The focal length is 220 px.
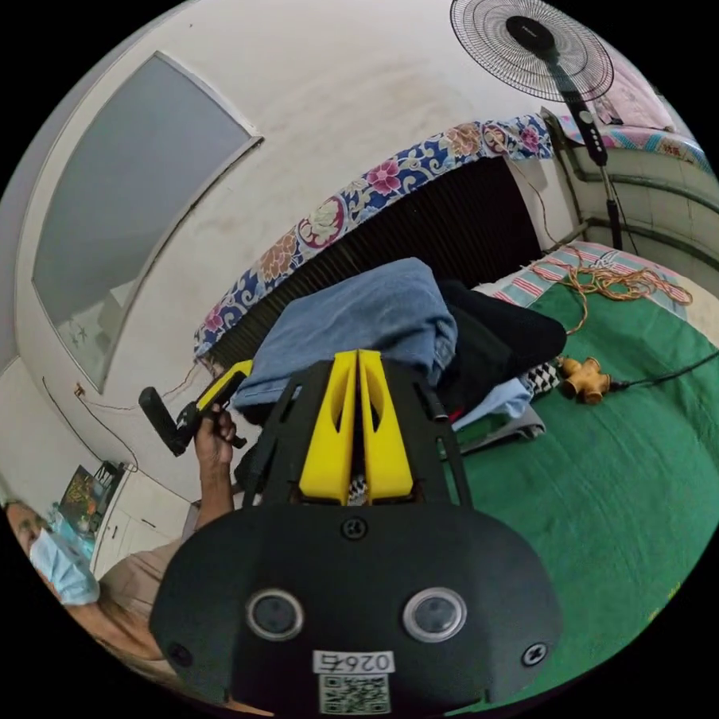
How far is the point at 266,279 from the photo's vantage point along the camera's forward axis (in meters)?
0.81

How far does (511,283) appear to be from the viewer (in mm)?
745

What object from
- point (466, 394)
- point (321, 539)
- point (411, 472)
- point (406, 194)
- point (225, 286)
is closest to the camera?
point (321, 539)

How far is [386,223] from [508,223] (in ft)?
1.88

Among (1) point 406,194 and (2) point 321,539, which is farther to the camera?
(1) point 406,194

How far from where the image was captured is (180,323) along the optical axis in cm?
108.4

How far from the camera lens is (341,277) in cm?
84.9

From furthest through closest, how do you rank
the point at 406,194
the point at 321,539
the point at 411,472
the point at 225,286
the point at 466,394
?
the point at 225,286
the point at 406,194
the point at 466,394
the point at 411,472
the point at 321,539

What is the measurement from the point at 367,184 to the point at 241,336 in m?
0.83

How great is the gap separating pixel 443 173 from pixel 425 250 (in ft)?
1.06

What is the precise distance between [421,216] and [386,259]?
8.81 inches

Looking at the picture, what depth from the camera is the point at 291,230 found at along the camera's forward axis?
72.6cm

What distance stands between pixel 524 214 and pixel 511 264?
10.01 inches

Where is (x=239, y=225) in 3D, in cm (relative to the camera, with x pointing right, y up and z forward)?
(-56.1, 62.5, 84.6)

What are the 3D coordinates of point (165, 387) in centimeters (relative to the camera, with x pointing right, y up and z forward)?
(-150.6, -21.9, 133.7)

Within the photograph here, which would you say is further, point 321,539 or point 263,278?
point 263,278

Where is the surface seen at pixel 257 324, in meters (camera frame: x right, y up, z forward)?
(-0.458, 0.159, 0.930)

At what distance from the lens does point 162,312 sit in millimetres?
1040

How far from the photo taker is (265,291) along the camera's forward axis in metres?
0.83

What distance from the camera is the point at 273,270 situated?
0.79 meters

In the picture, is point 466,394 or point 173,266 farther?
point 173,266

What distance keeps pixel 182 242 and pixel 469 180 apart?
1.39 metres

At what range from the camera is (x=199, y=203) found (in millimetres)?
769
